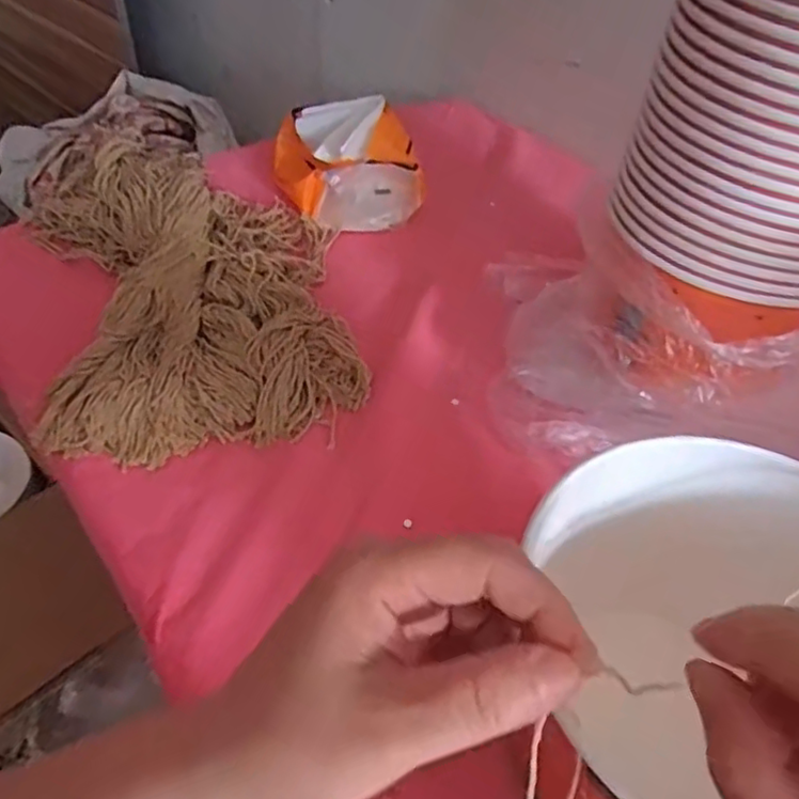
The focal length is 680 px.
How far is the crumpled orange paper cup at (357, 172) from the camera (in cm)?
62.7
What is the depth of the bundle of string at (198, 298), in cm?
52.7
